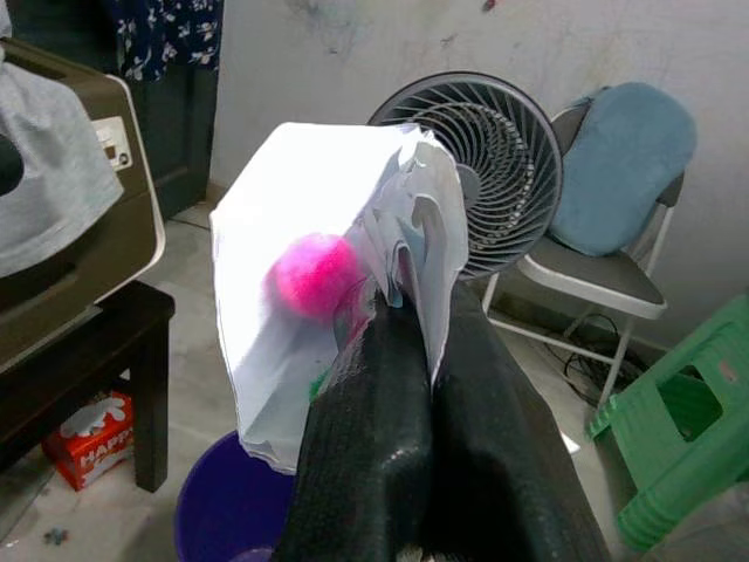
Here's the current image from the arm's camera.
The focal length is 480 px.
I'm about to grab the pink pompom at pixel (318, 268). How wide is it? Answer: About 1.8 cm.
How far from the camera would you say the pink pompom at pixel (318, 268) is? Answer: About 11.5 cm.
